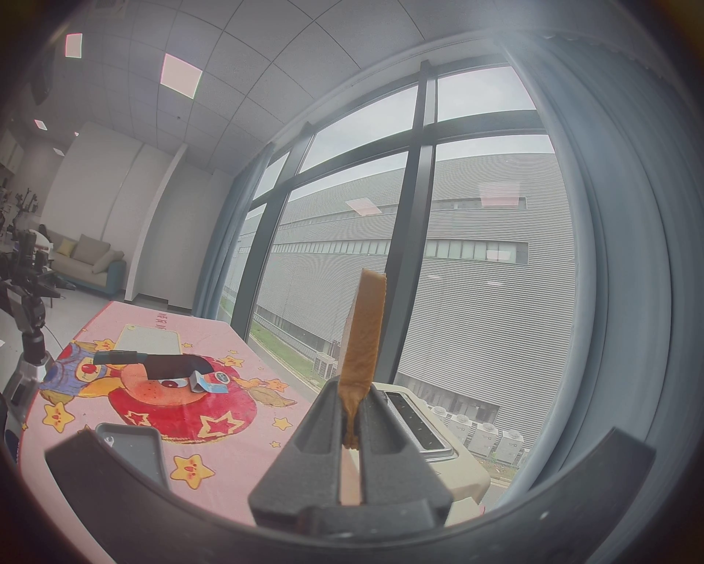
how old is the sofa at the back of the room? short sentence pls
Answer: I can't tell the sofa's age from a photo.
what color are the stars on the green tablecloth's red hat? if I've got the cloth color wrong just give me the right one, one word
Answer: Pink
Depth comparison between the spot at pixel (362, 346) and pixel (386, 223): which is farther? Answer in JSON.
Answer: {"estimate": "pixel (386, 223)"}
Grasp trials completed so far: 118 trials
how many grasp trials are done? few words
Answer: 118 trials
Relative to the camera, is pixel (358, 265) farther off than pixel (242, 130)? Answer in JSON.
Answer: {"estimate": false}
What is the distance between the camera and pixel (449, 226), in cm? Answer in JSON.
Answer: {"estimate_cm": 69.4}
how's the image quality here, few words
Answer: Hazy, with strong fisheye distortion
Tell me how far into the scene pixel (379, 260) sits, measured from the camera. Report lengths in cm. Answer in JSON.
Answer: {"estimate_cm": 90.9}
